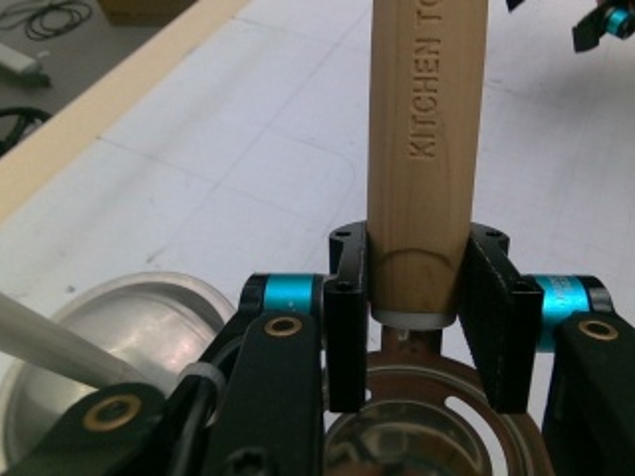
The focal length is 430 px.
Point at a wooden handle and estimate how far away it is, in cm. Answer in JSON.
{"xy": [427, 149], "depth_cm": 8.0}
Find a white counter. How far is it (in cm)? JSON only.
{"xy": [199, 127], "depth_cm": 37.7}
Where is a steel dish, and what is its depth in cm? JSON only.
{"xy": [122, 348], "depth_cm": 26.6}
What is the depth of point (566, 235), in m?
0.313
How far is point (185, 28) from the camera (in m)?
0.461
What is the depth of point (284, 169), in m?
0.350
